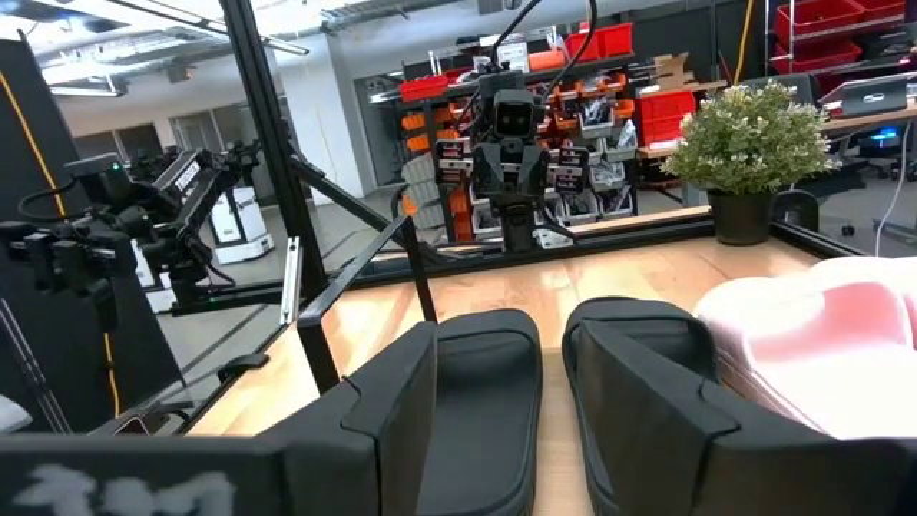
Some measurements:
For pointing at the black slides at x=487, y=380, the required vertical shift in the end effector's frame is down.
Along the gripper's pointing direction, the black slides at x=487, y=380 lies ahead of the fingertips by 7.2 inches.
